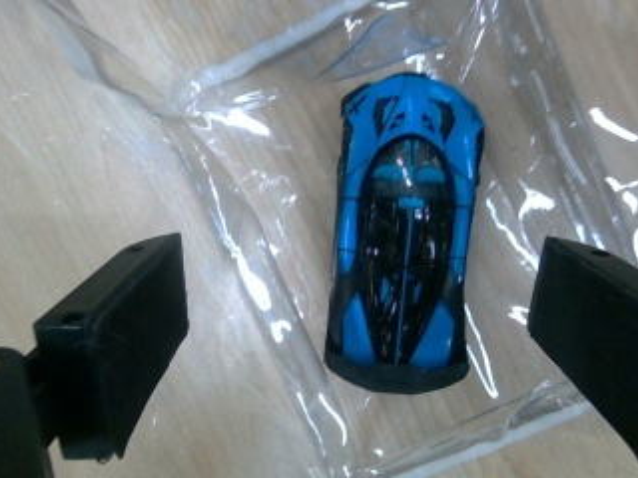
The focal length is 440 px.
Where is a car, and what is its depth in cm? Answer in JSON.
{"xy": [405, 230], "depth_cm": 19.8}
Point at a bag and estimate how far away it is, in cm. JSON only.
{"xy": [292, 180], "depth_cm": 22.9}
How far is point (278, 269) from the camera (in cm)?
23.4
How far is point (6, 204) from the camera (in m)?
0.235
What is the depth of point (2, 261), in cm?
23.9
